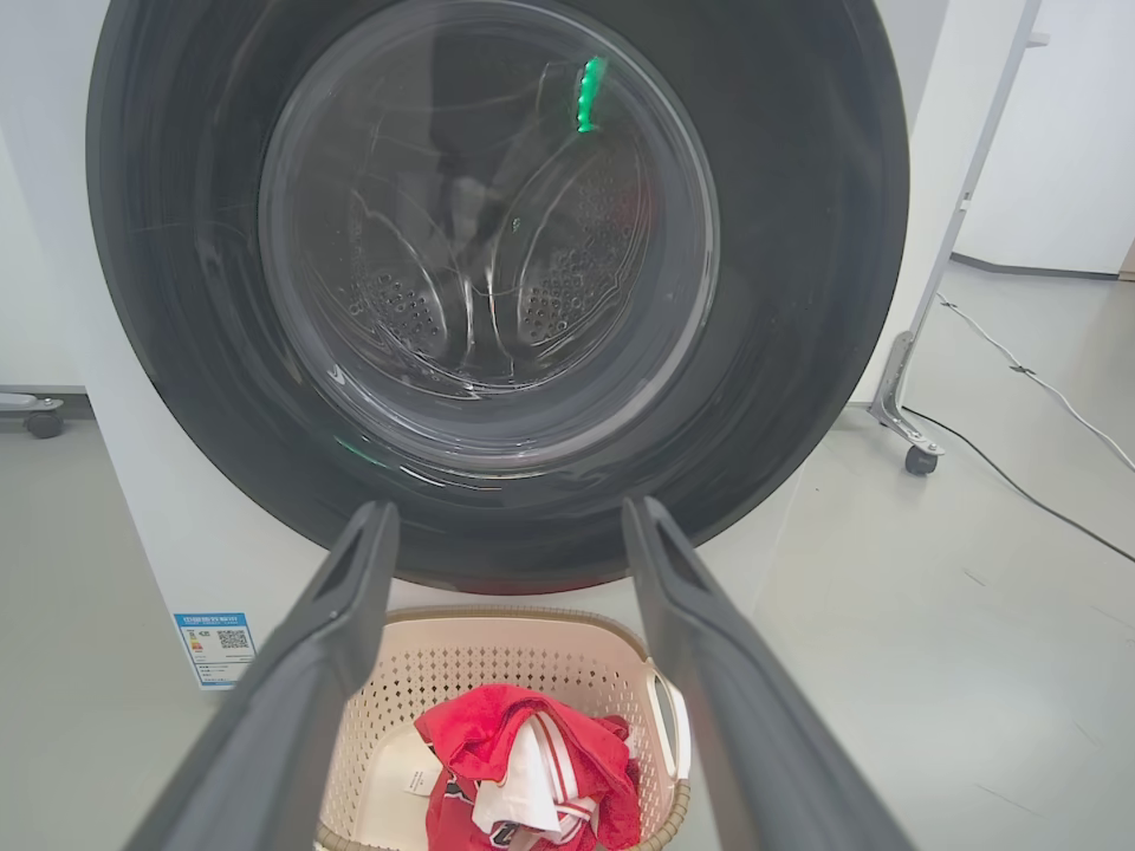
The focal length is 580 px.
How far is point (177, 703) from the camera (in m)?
0.533
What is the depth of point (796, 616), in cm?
80.8
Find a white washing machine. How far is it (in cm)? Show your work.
Location: (373, 216)
Endpoints: (77, 343), (875, 343)
Apparent span = 875 - 77 = 798 px
Actual span ≈ 53.7 cm
Distance = focal length × actual span / apparent span = 580 × 53.7 / 798 = 39.0 cm
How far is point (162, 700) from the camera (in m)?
0.532
